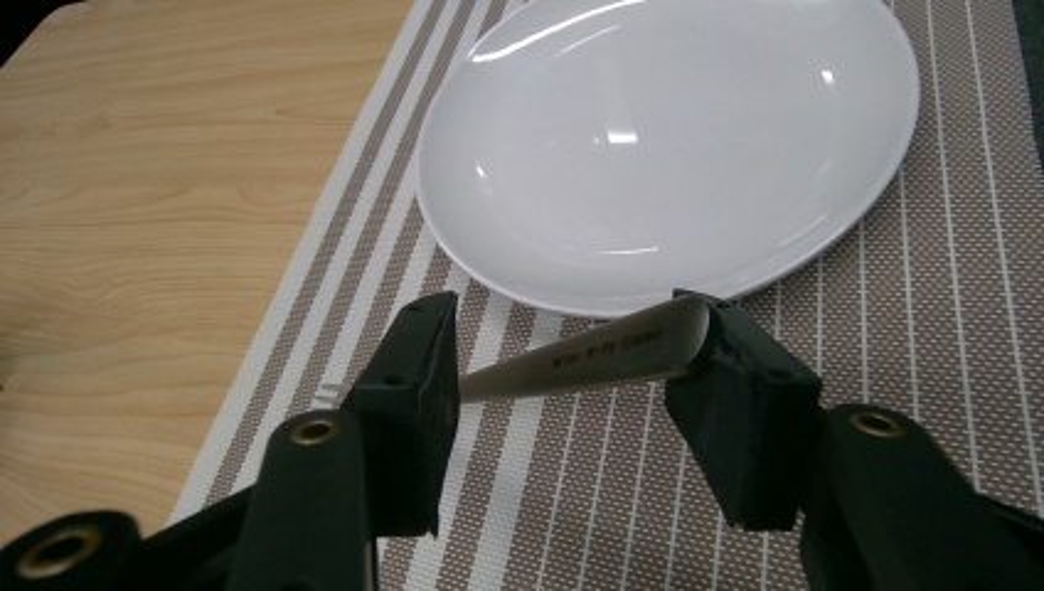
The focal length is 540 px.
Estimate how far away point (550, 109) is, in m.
0.259
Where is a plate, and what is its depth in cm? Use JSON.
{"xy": [666, 139], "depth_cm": 23.1}
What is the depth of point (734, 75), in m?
0.234
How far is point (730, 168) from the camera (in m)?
0.214
